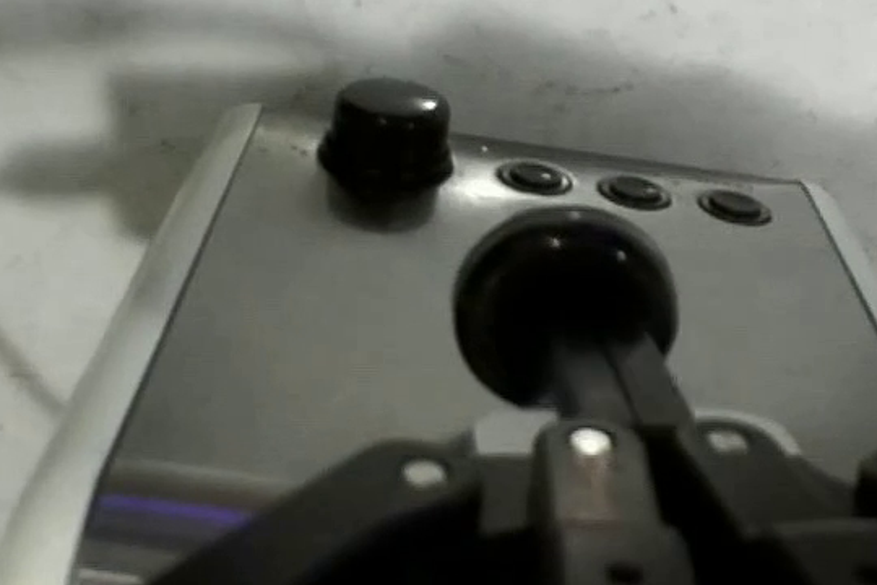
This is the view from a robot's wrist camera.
### How far from the black knob seen at (382,151) is the small button seen at (650,197) in cm? Round it. Tell me briefly.
About 6 cm apart.

### I'm curious how wide the black knob seen at (382,151) is. Report lengths in cm. Round it. Tell me briefly.
Looks like 3 cm.

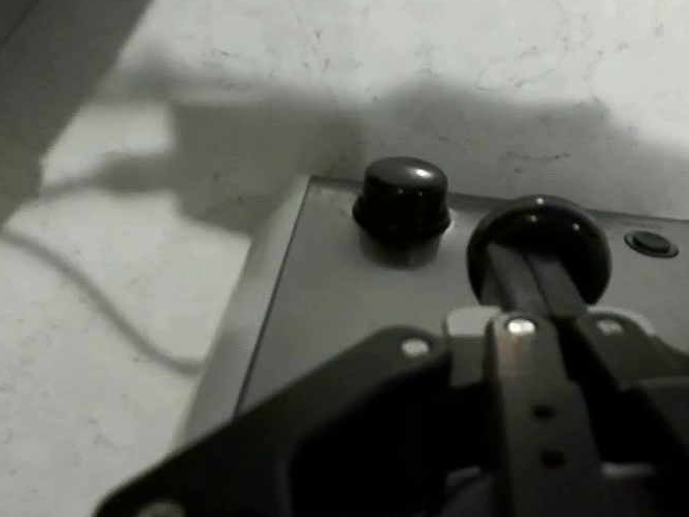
### How far from the small button seen at (647,243) is the black knob seen at (401,214) in cm? Round it. Tell me briefly.
About 8 cm apart.

